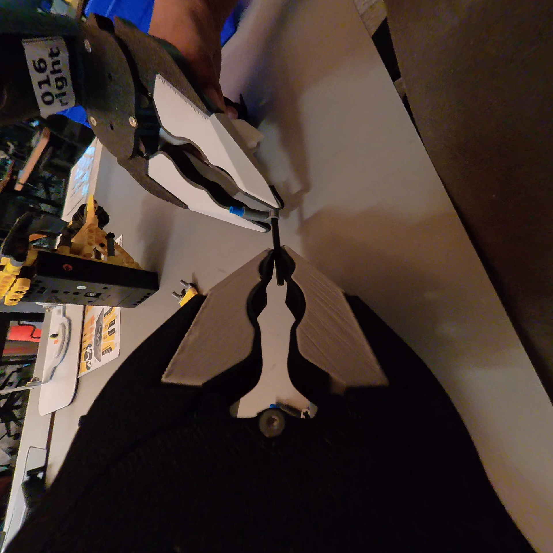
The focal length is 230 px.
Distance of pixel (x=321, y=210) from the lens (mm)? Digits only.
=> 170
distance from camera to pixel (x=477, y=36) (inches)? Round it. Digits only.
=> 4
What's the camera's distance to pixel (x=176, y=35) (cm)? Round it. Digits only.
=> 16
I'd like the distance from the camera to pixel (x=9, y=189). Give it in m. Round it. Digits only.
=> 2.87
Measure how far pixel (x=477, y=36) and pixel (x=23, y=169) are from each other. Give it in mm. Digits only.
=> 2729
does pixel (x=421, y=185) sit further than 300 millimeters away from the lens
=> no
